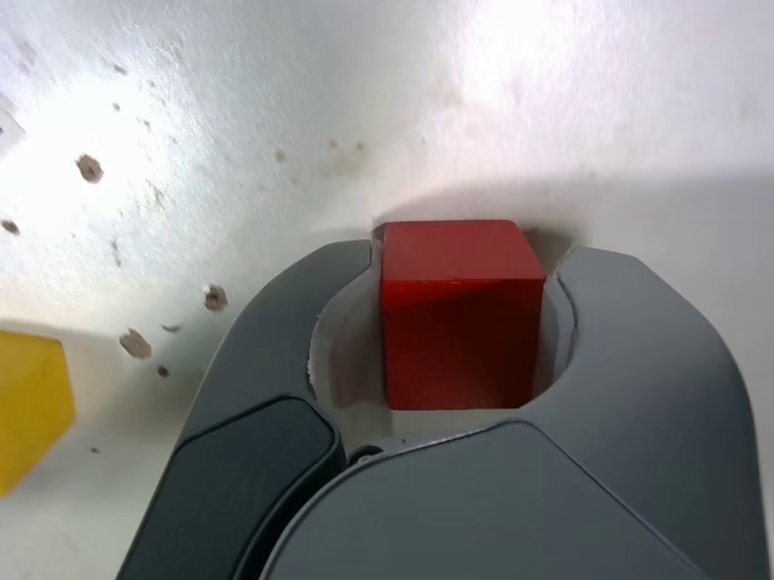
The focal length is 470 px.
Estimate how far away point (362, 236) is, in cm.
14.9
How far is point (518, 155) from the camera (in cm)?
13.5
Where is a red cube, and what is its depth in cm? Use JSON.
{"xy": [461, 314], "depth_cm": 11.0}
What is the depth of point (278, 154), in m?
0.138
